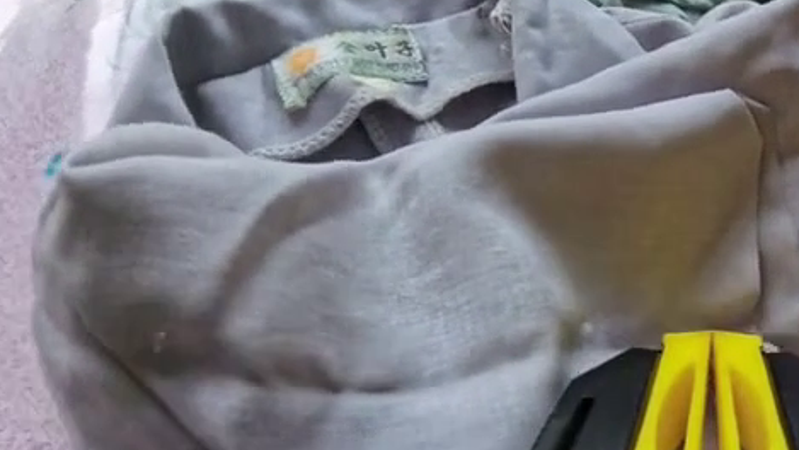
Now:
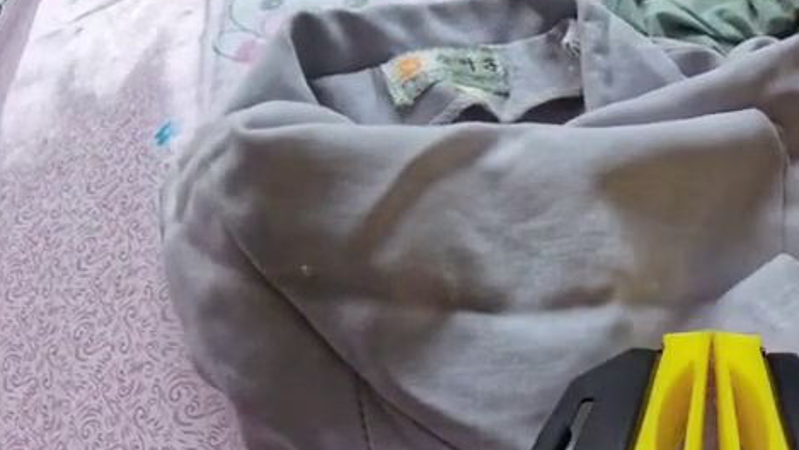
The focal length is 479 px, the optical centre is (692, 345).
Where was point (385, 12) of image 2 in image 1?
out of view
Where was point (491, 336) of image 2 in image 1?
[393, 425]
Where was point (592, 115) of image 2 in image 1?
[523, 106]
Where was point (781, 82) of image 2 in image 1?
[771, 57]
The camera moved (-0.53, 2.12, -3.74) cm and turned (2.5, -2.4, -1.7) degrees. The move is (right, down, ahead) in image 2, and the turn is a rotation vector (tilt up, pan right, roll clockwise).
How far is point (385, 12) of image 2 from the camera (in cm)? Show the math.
In image 1: out of view, so can't triangulate
Estimated depth ~ 15.5 cm
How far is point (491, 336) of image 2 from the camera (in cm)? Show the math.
In image 1: (393, 425)
Lens distortion: too large to triangulate
Estimated depth ~ 14.0 cm
